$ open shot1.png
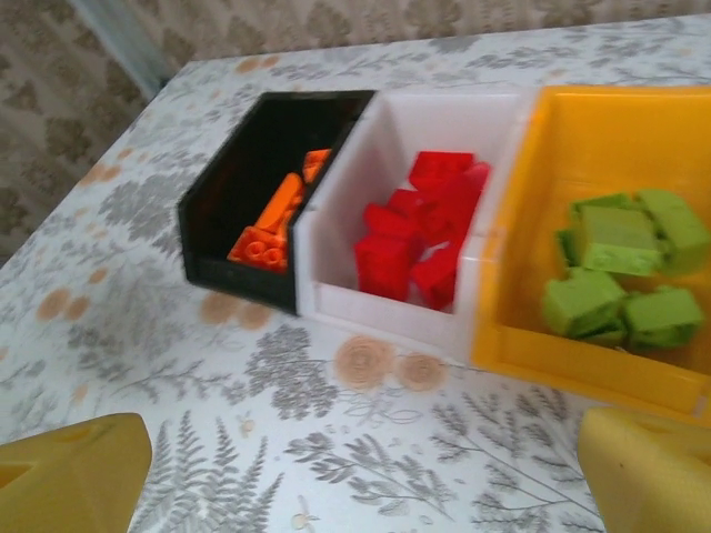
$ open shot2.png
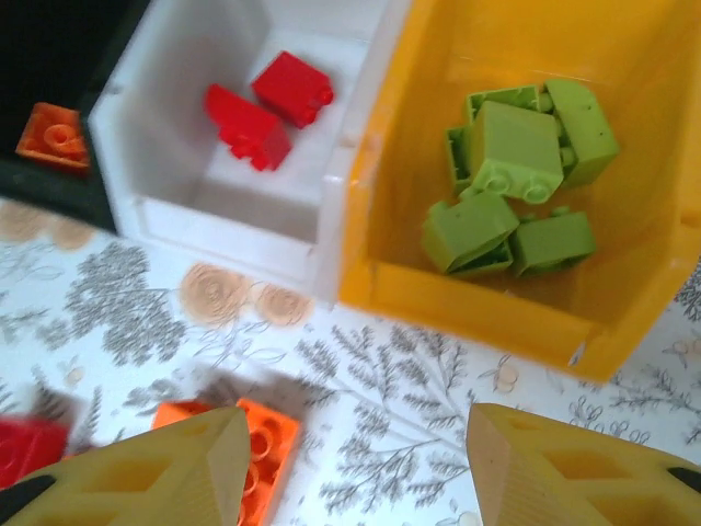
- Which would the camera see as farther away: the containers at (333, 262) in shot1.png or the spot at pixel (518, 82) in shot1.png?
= spot at pixel (518, 82) in shot1.png
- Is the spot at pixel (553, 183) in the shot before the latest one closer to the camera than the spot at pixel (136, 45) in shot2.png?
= no
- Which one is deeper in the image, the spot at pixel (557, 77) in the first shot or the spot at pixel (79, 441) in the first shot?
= spot at pixel (557, 77) in the first shot
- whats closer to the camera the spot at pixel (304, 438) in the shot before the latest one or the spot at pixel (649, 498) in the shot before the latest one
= spot at pixel (649, 498) in the shot before the latest one
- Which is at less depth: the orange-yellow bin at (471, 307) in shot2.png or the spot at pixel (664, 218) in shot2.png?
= spot at pixel (664, 218) in shot2.png
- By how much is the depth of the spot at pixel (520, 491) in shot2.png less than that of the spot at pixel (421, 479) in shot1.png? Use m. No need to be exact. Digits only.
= 0.18
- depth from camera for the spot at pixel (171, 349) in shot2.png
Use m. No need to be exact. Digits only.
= 0.23
